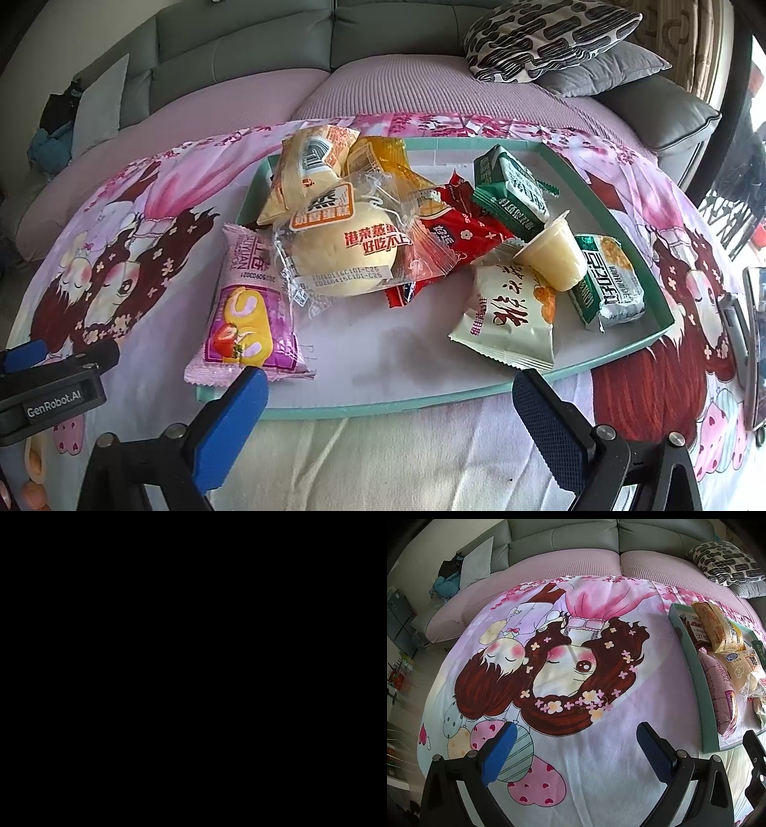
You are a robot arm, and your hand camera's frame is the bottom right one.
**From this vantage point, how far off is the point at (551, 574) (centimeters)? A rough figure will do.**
Approx. 40 centimeters.

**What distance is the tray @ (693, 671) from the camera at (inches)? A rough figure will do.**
Approx. 6 inches.

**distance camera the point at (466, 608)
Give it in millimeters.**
Approx. 526 millimeters.

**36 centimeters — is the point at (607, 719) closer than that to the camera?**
Yes.

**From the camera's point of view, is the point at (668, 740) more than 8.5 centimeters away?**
Yes.

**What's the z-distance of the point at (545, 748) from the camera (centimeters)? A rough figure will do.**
Approx. 14 centimeters.

